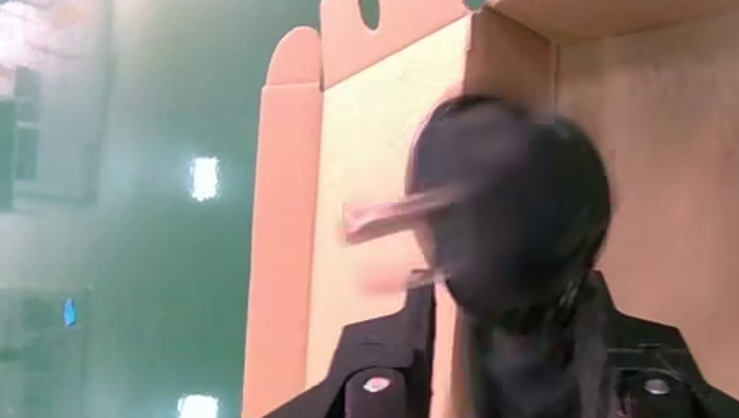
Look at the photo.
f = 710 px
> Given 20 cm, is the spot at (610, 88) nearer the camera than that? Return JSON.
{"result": false}
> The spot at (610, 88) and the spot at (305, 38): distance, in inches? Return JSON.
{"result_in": 7.4}
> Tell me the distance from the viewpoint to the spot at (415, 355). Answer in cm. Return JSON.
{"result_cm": 13.1}
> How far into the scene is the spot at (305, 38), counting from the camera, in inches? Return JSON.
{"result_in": 16.0}
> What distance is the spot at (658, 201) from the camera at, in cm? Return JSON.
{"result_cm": 25.9}
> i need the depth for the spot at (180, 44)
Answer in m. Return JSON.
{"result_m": 0.520}
